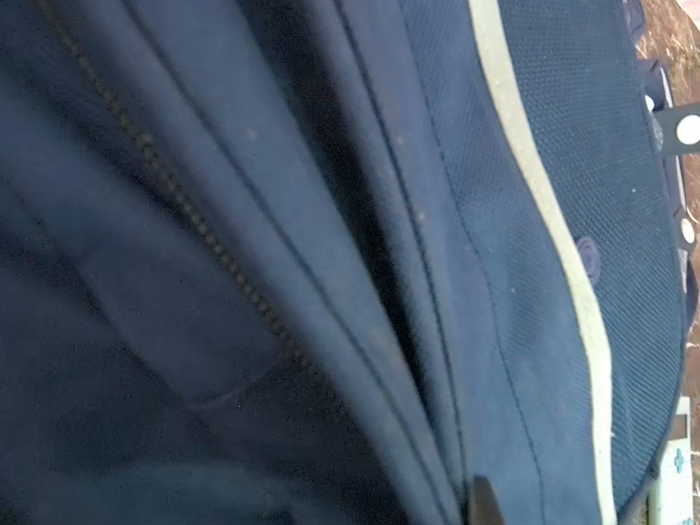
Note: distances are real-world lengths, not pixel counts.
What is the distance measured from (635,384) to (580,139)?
8.3 cm

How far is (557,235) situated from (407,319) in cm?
5.9

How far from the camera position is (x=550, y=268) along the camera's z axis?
10.9 cm

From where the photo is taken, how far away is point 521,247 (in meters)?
0.105

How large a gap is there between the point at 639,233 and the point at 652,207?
0.52 inches

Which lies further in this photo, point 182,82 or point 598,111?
point 598,111

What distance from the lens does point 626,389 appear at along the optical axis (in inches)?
5.52

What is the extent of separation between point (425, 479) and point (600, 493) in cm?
8.6

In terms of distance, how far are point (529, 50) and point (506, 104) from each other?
0.083 feet

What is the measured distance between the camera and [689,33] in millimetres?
565

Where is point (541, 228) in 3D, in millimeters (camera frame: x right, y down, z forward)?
(49, -8, 108)

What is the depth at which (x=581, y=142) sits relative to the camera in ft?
0.424

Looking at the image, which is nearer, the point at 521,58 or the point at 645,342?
the point at 521,58

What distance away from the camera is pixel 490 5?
0.105 meters

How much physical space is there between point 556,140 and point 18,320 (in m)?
0.125

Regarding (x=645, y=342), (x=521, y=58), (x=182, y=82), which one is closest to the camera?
(x=182, y=82)

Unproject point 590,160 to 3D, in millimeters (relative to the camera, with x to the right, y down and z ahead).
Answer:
(78, -31, 132)

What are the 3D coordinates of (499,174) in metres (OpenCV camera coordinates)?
(0.036, -0.020, 0.102)

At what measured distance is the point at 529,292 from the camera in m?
0.105

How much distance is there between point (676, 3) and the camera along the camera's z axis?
540 mm

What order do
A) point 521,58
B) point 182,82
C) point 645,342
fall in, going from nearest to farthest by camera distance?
point 182,82, point 521,58, point 645,342

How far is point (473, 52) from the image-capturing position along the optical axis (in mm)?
99
